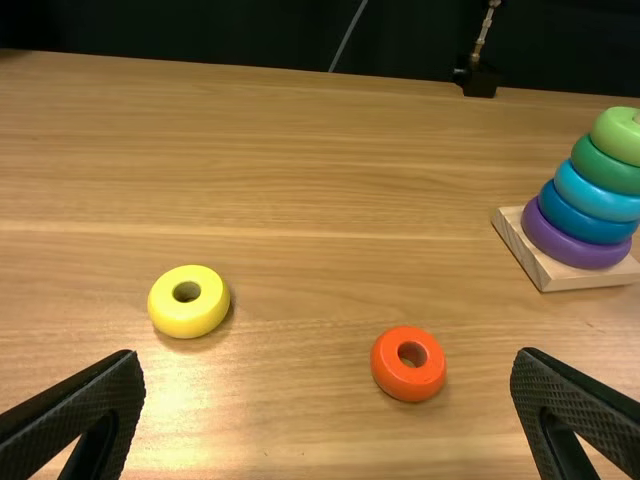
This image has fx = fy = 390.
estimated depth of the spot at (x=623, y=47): 26.7 inches
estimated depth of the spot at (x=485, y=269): 12.0 inches
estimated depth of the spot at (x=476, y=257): 12.3 inches
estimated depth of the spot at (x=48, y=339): 8.9 inches
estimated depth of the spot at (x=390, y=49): 23.7 inches
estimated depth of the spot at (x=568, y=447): 2.6 inches
